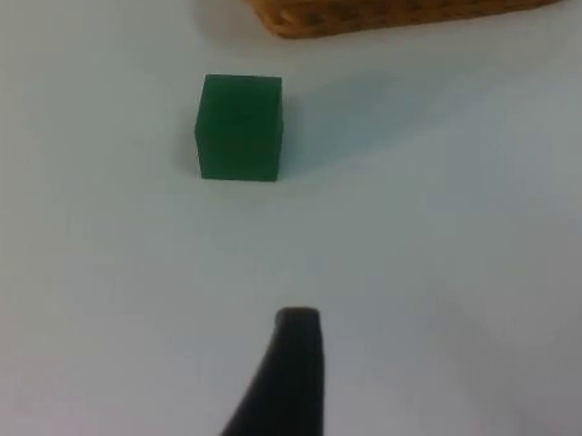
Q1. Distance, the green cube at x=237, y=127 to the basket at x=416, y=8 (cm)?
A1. 18.9 cm.

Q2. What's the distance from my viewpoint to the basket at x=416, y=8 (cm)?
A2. 57.1 cm.

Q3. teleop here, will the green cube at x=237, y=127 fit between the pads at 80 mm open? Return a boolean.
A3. True

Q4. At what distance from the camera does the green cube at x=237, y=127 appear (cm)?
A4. 46.6 cm.

